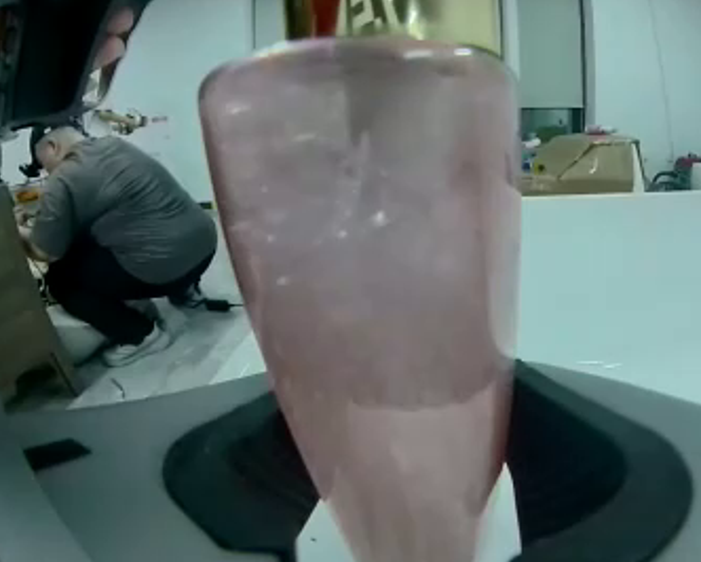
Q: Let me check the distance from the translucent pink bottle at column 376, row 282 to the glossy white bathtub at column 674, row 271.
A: approximately 89 cm
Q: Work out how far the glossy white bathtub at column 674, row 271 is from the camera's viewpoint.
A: approximately 53 cm
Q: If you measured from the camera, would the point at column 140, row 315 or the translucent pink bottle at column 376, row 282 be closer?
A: the translucent pink bottle at column 376, row 282
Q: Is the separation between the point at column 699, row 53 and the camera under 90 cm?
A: no
